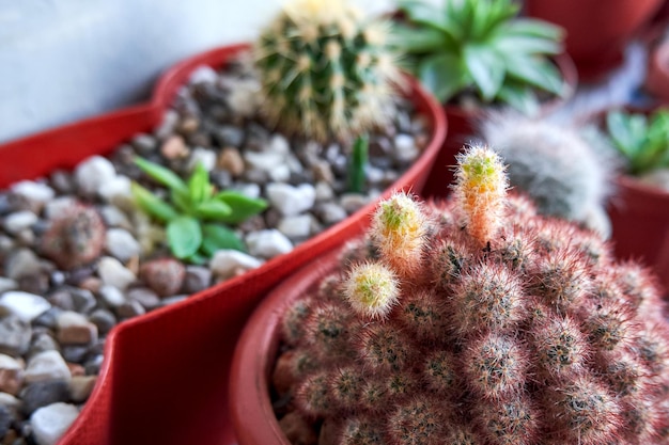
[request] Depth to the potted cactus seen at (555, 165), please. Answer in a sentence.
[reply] The potted cactus seen at (555, 165) sits about 0.318 m away.
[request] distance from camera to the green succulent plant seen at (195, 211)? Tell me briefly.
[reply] Roughly 0.297 m.
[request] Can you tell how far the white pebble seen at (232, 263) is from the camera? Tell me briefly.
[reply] Estimated at 0.283 m.
